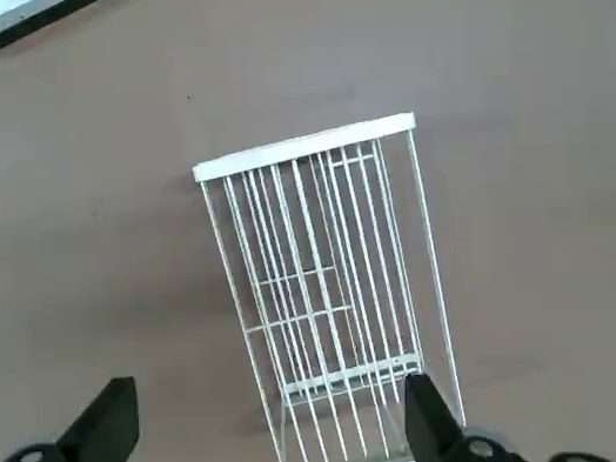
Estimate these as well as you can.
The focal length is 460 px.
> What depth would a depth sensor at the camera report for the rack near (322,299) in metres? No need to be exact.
~0.56 m.
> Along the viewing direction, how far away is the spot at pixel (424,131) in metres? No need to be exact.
~0.52 m.
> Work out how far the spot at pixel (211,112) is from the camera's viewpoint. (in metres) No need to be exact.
~0.51 m.
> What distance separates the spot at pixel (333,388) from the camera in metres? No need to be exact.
~0.58 m.
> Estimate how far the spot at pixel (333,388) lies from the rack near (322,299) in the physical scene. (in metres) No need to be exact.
~0.12 m.
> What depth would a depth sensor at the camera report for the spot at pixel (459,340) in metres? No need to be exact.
~0.58 m.
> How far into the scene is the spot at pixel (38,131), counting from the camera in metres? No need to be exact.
~0.50 m.
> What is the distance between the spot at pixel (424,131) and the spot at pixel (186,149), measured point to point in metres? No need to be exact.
~0.27 m.
